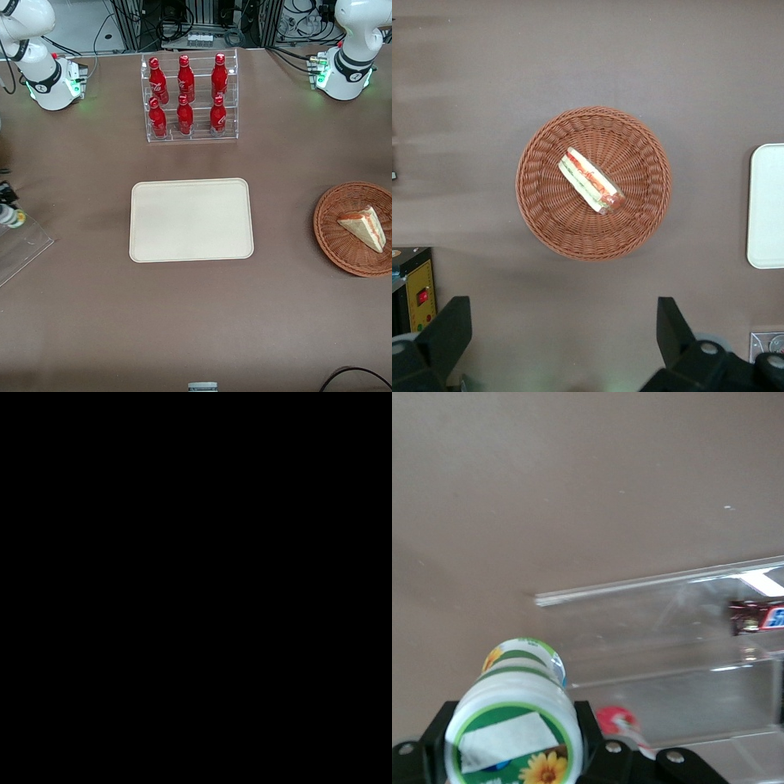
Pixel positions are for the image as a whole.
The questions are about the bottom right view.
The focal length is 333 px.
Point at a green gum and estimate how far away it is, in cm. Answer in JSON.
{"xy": [512, 735], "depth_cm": 12.5}
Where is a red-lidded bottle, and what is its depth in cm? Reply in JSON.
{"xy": [617, 722], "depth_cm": 31.3}
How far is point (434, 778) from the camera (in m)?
0.11
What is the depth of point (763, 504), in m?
0.38
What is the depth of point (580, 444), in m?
0.37
